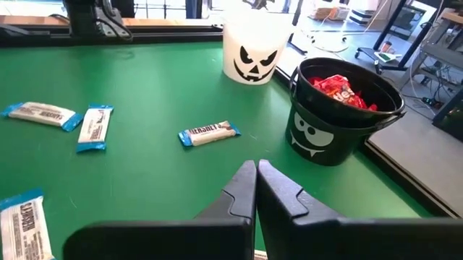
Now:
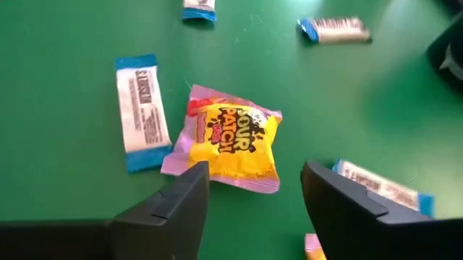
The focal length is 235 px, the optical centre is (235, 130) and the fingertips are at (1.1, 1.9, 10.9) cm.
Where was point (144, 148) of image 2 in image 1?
out of view
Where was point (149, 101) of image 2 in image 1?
[32, 227]
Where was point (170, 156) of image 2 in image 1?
out of view
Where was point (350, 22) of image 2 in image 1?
[218, 125]
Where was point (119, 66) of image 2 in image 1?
[4, 206]
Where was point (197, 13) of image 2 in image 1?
[88, 145]
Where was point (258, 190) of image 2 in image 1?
out of view
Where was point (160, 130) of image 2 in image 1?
[42, 249]
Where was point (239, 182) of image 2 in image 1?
out of view
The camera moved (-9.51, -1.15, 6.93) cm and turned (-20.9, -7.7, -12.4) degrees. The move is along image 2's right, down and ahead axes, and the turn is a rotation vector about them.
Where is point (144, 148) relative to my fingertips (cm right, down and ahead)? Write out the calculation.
In image 1: out of view, so can't triangulate
Depth ≈ 16.1 cm
Right of the camera = (x - centre x) · depth / focal length = (144 - 235) · 16.1 / 235 = -6.2 cm
Down from the camera = (y - centre y) · depth / focal length = (148 - 130) · 16.1 / 235 = 1.2 cm
Offset = (right, down, depth) - fingertips = (-6.2, 1.2, 16.1) - (1.1, 1.9, 10.9) = (-7.3, -0.7, 5.2) cm
Is that point where the fingertips would close? no
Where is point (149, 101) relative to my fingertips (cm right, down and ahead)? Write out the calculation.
In image 1: (32, 227)
Lens distortion: small
Corrected for the turn = (32, 227) rotated by (20.9, 7.7, 12.4) degrees = (84, 97)
Disparity in x = 84 - 149 = -65 px
Pixels from centre = 84 - 235 = -151 px
Depth = (focal length · move right - pixels from centre · move ahead) / disparity = (235 · (-9.51) - (-151) · 6.93) / (-65) = (-2234.85 - (-1046.43)) / (-65) = -1188.42 / (-65) = 18.3 cm
Right of the camera = (x - centre x) · depth / focal length = (149 - 235) · 18.3 / 235 = -6.7 cm
Down from the camera = (y - centre y) · depth / focal length = (101 - 130) · 18.3 / 235 = -2.3 cm
Offset = (right, down, depth) - fingertips = (-6.7, -2.3, 18.3) - (1.1, 1.9, 10.9) = (-7.8, -4.2, 7.4) cm
Is that point where the fingertips would close? no
